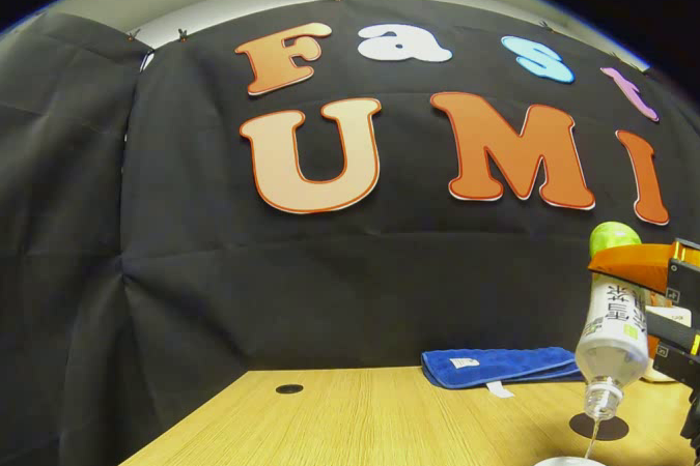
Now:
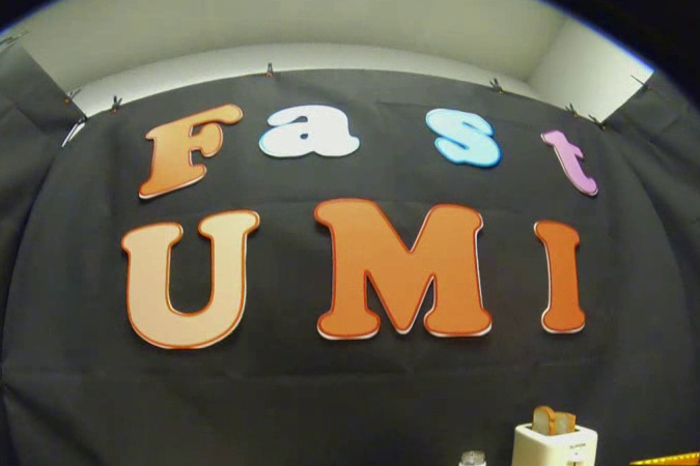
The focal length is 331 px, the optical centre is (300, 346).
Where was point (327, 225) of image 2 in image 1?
[443, 110]
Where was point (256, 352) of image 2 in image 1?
[393, 212]
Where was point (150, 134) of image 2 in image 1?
[239, 49]
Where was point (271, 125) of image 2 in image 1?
[363, 37]
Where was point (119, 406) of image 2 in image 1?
[257, 278]
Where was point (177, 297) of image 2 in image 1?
[309, 169]
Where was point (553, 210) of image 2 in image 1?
[627, 125]
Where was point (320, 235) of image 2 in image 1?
[439, 118]
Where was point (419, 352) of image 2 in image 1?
[538, 219]
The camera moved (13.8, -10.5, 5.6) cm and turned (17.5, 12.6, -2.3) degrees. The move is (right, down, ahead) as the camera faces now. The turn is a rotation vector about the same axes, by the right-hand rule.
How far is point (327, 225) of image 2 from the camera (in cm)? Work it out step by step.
In image 1: (443, 110)
Lens distortion: too large to triangulate
Depth: about 62.1 cm
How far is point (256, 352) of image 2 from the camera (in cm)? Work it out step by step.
In image 1: (393, 212)
Lens distortion: too large to triangulate
Depth: about 62.9 cm
